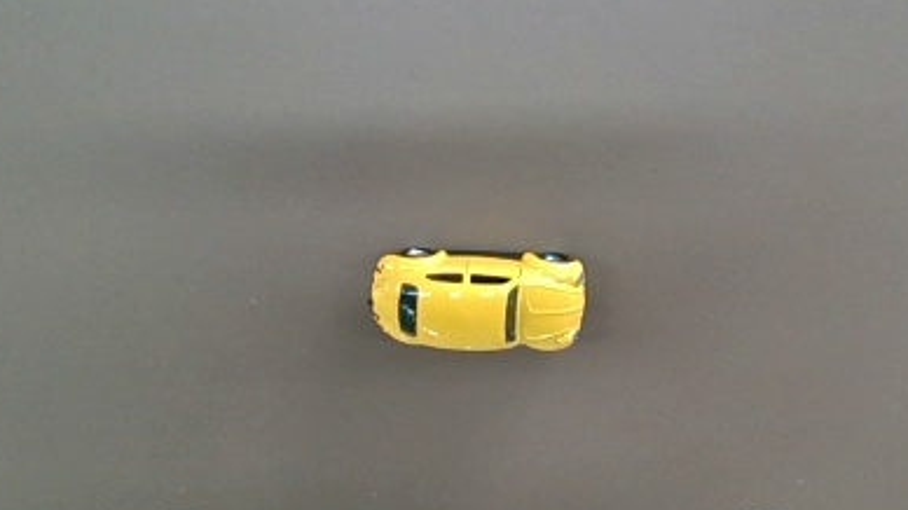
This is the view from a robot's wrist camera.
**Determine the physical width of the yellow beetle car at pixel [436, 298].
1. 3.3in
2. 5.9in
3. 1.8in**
3.

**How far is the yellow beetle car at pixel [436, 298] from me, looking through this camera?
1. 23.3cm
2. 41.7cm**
2.

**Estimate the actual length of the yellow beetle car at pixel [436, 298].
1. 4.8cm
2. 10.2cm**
2.

